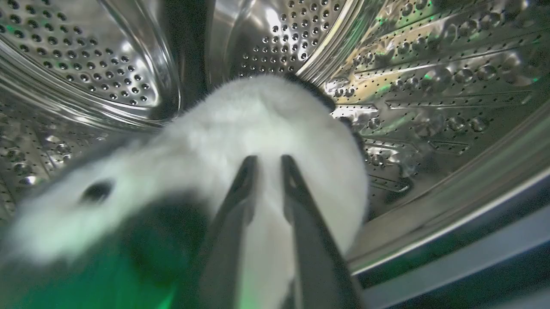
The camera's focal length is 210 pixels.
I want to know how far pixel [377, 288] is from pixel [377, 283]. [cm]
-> 0.3 cm
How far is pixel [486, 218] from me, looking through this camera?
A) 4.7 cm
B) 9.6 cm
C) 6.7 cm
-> B
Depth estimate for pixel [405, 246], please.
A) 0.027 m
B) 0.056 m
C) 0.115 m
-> C
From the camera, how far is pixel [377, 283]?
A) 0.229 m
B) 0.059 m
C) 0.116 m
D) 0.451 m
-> C
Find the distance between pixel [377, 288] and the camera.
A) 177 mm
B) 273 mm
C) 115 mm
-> C
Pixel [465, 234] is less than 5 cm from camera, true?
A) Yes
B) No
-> B
